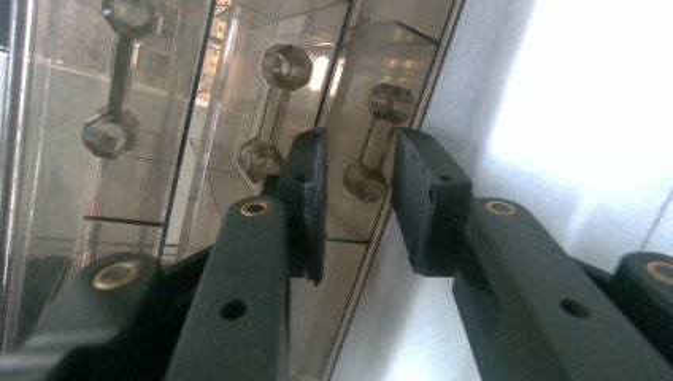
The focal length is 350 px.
what is the distance from camera to the dumbbell-shaped handle located at column 378, row 142 minus the distance to point column 72, row 237
Give it in cm. Tell me briefly.
Answer: The dumbbell-shaped handle located at column 378, row 142 is 2.2 centimeters farther back.
Estimate the depth separation of point column 397, row 348 relative to point column 619, row 234. Give it in cm. Tell me briefly.
Answer: Roughly 4.7 centimeters.
17 centimeters — is point column 43, row 48 closer than that to the camera? True or false?
Answer: true
If I'm looking through this camera, how far away is point column 465, row 130? Give it in cm. Tell me briefly.
Answer: 10.0 centimeters from the camera.
